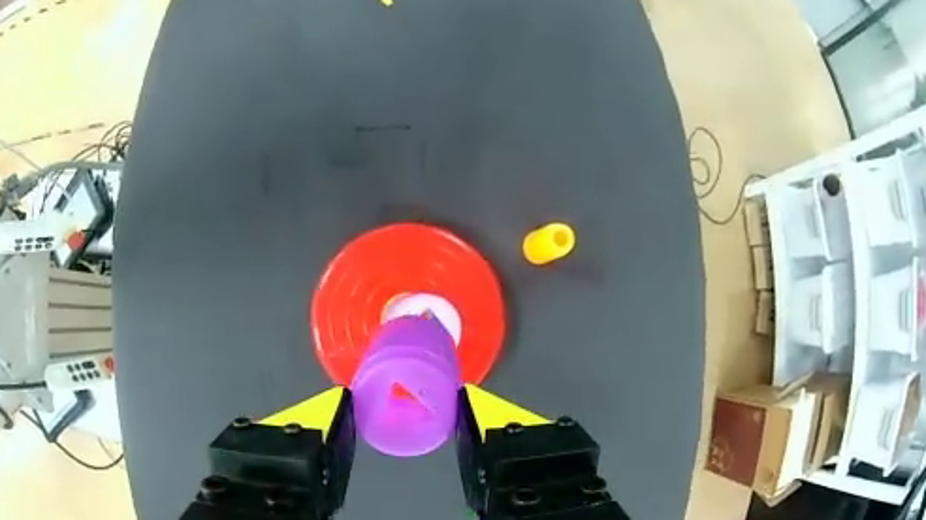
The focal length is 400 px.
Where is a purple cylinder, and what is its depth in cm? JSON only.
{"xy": [409, 381], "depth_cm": 10.4}
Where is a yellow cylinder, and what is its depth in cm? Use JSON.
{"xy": [546, 242], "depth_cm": 33.3}
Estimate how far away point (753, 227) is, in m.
1.158
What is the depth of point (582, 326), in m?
0.364
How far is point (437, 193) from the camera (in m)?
0.373
